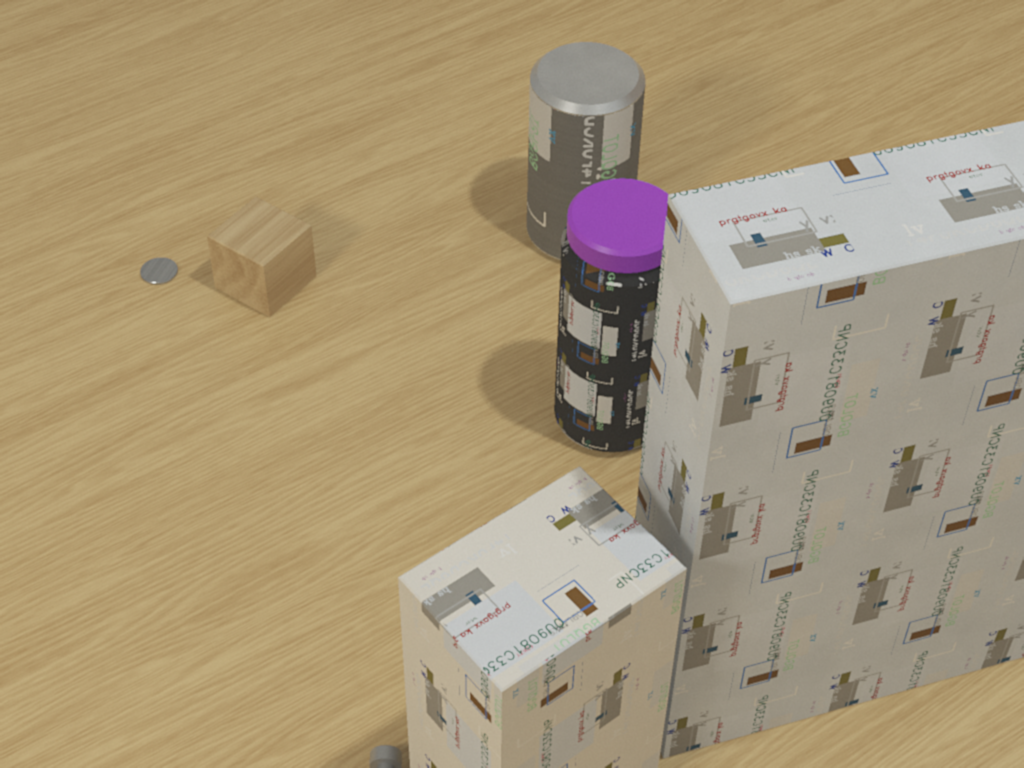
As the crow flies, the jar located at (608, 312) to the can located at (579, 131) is 151 mm.
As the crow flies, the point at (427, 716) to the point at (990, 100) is 652 mm.
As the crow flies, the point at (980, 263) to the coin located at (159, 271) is 567 mm.
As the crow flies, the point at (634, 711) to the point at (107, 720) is 267 mm.
